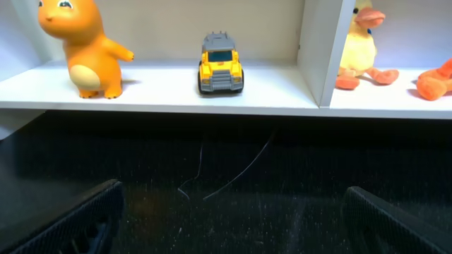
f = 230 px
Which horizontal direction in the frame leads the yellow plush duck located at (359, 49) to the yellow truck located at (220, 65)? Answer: Left.
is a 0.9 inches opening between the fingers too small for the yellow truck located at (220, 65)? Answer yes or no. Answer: Yes.
